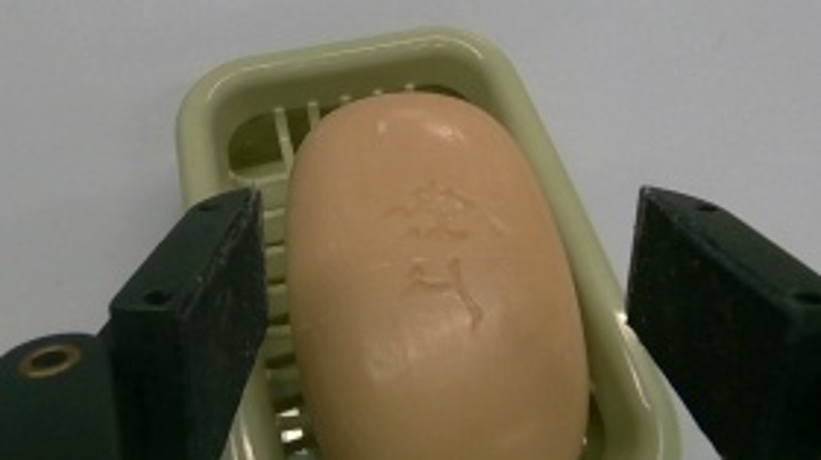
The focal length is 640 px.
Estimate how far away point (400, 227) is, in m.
0.120
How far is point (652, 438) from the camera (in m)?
0.119
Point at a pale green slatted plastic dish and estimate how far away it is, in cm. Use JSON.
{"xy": [253, 106], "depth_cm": 15.8}
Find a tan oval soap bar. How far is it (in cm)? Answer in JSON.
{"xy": [435, 312], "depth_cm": 11.1}
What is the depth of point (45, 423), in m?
0.057
